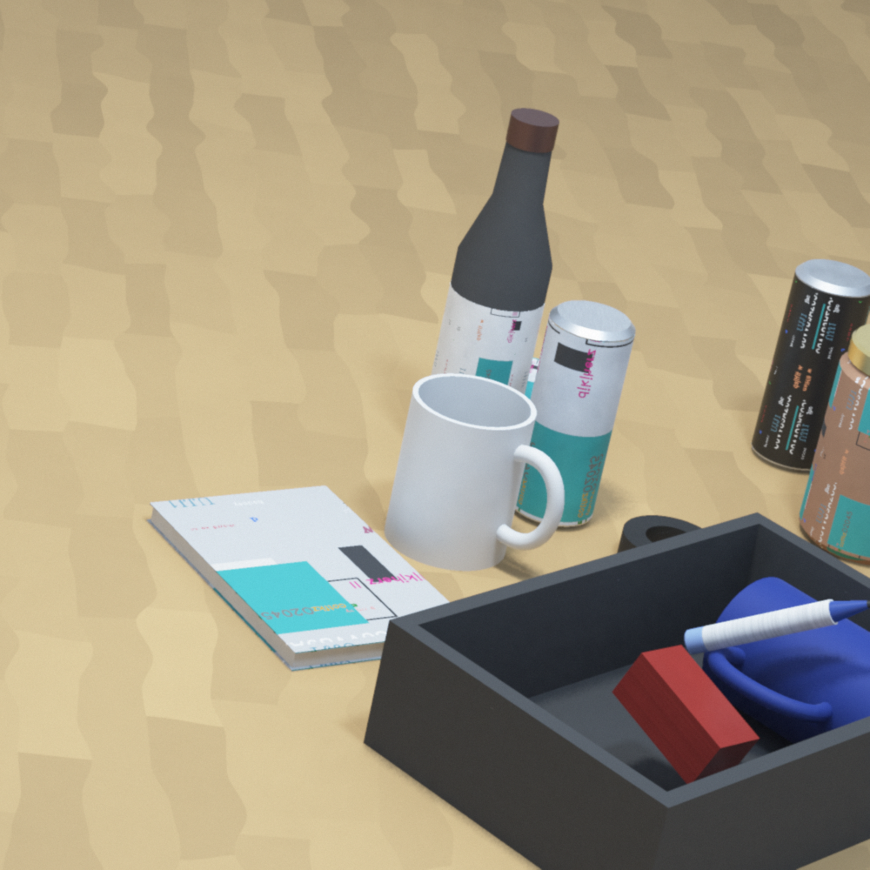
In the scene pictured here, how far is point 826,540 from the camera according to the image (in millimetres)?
2050

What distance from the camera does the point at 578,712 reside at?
1.803 meters

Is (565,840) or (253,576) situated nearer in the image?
(565,840)

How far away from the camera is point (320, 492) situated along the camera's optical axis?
1.968 meters

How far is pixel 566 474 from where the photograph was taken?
6.538ft

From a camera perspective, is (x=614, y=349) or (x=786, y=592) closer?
(x=786, y=592)

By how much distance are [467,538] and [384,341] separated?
326mm

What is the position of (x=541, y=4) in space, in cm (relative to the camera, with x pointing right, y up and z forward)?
(9.7, 39.3, 299.5)

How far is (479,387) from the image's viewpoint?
1.964m

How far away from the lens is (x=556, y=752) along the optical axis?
163.3cm

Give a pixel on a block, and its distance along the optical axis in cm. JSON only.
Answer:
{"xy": [684, 713], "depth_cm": 170.2}

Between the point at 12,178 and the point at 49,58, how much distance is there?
27.2 cm

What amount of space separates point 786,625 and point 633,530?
0.795 ft

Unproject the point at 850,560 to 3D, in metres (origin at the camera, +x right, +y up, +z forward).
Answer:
(0.260, -0.079, 2.052)

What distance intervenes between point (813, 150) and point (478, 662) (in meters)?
1.110

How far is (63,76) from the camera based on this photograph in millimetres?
2580

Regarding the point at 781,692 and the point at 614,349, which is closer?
the point at 781,692

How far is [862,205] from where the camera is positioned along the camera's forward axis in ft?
8.735
